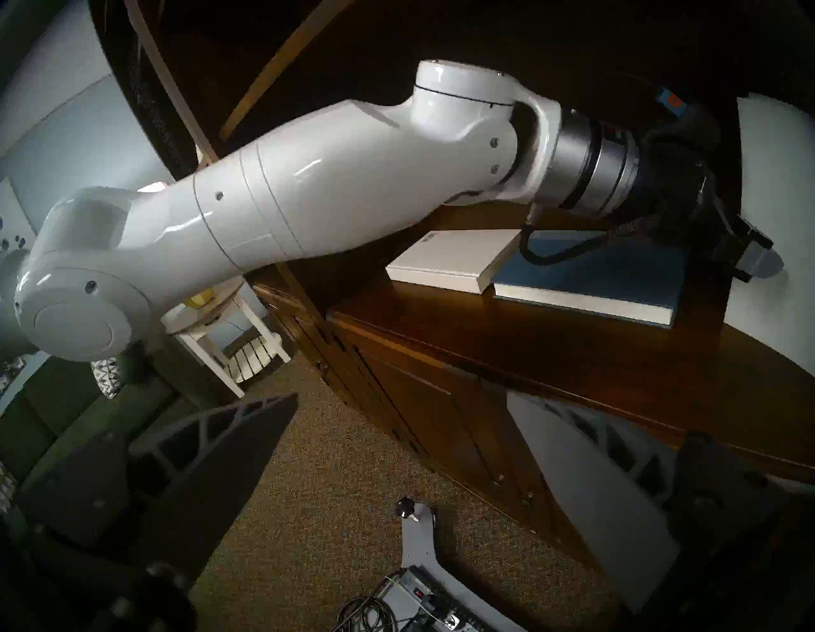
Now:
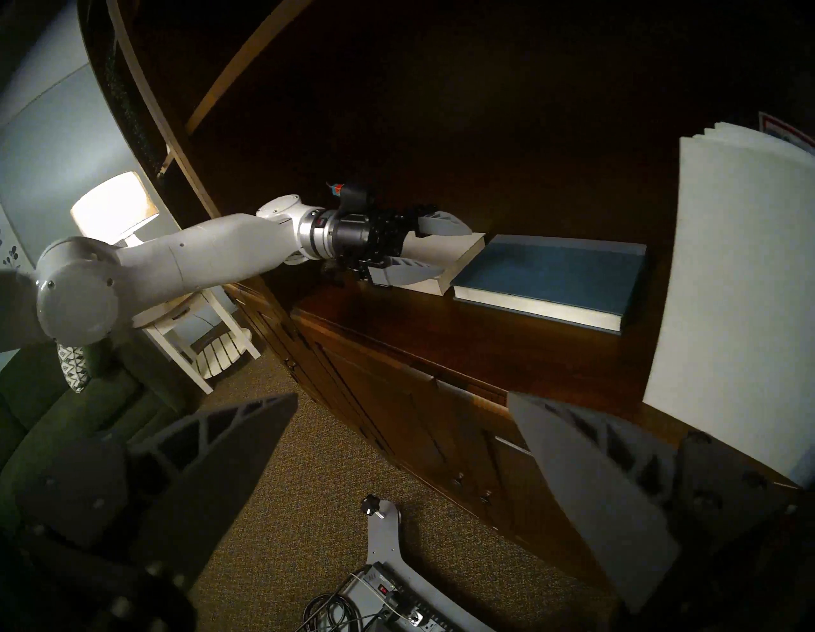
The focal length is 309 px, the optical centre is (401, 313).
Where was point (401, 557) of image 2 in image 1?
[436, 561]
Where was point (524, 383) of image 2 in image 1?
[575, 380]
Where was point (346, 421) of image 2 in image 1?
[378, 424]
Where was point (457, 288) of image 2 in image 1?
[498, 286]
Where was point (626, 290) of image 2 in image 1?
[676, 281]
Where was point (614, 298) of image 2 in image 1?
[663, 291]
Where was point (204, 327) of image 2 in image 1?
[236, 332]
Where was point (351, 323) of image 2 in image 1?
[389, 323]
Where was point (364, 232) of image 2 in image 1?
moved
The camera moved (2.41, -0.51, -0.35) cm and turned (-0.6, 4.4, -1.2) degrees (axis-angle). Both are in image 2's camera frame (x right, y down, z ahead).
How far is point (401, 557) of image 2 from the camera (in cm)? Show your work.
Same point in image 1: (436, 561)
Lens distortion: too large to triangulate
Estimated depth ≈ 79.1 cm
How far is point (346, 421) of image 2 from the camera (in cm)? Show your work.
Same point in image 1: (378, 424)
Lens distortion: small
Without the rotation = (378, 424) rotated by (0.6, -4.4, 1.2) degrees = (352, 421)
Parallax in x = 352 - 346 = 6 px, too small to triangulate
Estimated depth ≈ 116.4 cm
